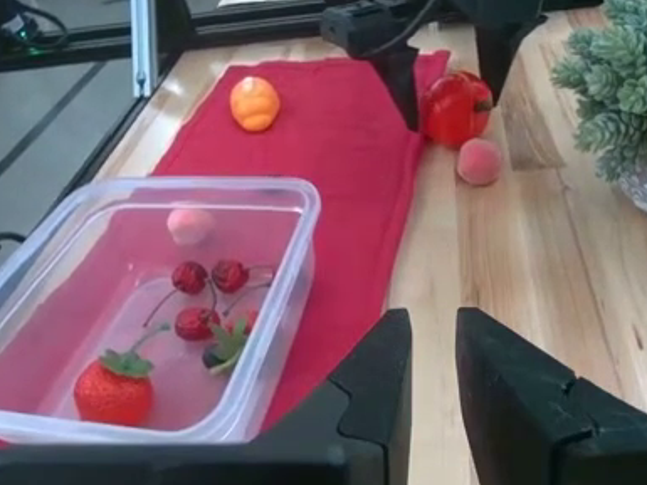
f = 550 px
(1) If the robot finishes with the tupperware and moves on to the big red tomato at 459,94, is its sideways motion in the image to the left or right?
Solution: right
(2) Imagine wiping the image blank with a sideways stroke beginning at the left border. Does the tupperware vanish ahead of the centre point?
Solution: yes
